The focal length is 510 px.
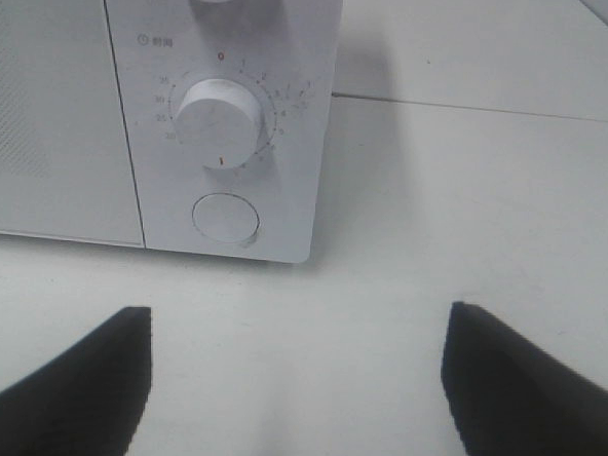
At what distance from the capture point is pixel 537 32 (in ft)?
2.217

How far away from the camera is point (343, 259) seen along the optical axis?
0.324 metres

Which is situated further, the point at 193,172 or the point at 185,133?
the point at 193,172

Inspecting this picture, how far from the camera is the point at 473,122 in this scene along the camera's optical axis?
0.476 metres

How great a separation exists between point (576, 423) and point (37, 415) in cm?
7.5

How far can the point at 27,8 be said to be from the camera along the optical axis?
20.6cm

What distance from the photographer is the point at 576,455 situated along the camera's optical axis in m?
0.072

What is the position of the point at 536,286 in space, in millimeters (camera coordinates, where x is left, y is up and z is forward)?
(-143, -36, 321)

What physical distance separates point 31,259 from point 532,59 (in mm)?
565

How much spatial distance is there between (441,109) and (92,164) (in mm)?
344

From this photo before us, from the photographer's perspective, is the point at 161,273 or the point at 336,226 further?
the point at 336,226

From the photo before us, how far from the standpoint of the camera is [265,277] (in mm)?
306

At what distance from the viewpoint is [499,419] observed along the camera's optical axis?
9.6 centimetres

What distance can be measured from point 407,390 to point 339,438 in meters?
0.043

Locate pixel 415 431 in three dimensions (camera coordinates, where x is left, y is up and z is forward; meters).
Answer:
(-0.051, -0.093, 0.241)

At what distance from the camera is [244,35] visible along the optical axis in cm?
20.6

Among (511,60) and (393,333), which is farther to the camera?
(511,60)

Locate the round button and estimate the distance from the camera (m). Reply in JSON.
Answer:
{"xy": [226, 216], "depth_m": 0.270}
